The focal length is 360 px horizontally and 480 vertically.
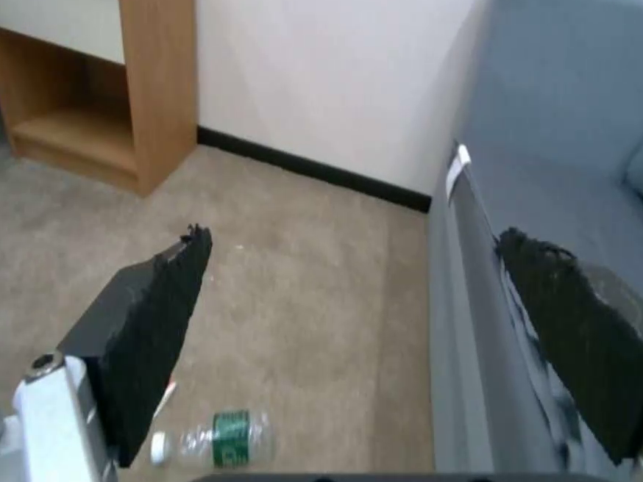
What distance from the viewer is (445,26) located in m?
0.980

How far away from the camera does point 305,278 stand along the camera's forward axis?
2.971 ft

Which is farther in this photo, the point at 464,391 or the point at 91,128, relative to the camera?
the point at 91,128

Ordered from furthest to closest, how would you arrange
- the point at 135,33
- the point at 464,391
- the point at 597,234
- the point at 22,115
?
1. the point at 22,115
2. the point at 135,33
3. the point at 597,234
4. the point at 464,391

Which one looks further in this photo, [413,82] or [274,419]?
[413,82]

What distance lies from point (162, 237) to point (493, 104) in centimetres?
86.3

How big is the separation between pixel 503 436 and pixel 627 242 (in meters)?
0.438

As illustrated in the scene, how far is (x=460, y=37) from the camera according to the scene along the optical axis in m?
0.984

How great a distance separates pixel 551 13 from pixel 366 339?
69.0cm

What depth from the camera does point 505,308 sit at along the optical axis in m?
0.438

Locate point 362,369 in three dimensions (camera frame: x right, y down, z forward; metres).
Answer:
(0.088, 0.204, 0.755)

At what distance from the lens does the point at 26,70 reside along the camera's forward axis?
3.313ft

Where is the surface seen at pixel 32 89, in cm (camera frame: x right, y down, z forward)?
(-82.4, -32.6, 103.7)

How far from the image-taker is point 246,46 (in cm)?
111.4

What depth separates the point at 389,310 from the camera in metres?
0.882

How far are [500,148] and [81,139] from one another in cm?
112.7

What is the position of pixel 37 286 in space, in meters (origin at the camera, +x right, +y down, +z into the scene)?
(-0.588, 0.071, 0.751)

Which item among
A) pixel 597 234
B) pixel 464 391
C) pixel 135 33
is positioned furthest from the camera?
pixel 135 33

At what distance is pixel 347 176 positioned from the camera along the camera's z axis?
1.209 m

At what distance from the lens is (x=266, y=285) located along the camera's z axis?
2.845ft

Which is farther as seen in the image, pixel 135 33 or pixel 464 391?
pixel 135 33

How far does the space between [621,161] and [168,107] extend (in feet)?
3.892

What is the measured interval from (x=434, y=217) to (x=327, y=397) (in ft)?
1.669
